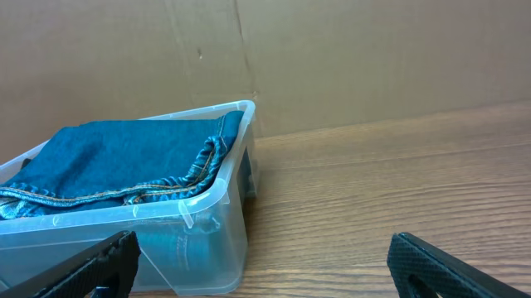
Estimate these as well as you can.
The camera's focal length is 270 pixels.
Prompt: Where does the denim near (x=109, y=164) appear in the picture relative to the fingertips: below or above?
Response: above

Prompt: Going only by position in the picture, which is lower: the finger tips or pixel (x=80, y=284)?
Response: pixel (x=80, y=284)

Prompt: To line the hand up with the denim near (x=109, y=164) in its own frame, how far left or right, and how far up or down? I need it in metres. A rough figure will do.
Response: 0.20 left, 0.10 down

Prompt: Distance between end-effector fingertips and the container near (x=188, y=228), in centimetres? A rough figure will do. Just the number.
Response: 16

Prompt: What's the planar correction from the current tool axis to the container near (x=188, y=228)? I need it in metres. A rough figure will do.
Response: 0.07 left, 0.09 down

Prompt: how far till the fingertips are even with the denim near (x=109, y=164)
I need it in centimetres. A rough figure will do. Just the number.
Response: 24

